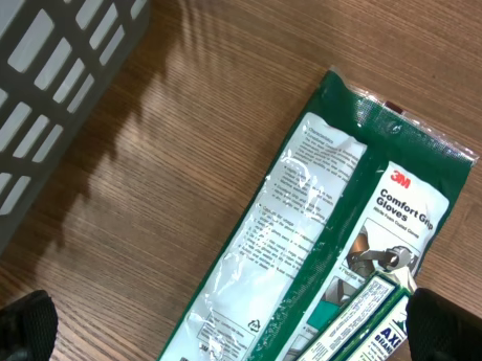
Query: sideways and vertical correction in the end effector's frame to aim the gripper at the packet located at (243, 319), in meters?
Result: 0.007 right / 0.108 down
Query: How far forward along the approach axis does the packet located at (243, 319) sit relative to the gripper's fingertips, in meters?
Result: 0.096
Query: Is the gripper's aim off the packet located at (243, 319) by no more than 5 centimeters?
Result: No.
